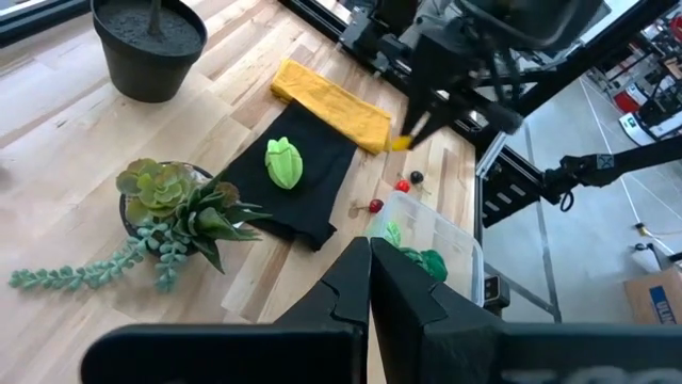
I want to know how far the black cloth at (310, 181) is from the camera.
The black cloth at (310, 181) sits 20.3 in from the camera.
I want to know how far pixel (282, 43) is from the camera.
Pixel (282, 43) sits 26.8 in from the camera.
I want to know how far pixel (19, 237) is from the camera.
Pixel (19, 237) sits 12.6 in from the camera.
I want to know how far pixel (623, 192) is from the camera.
Pixel (623, 192) sits 154.2 in from the camera.
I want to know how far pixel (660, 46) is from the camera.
Pixel (660, 46) sits 177.3 in from the camera.
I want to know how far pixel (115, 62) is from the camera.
Pixel (115, 62) sits 15.9 in from the camera.
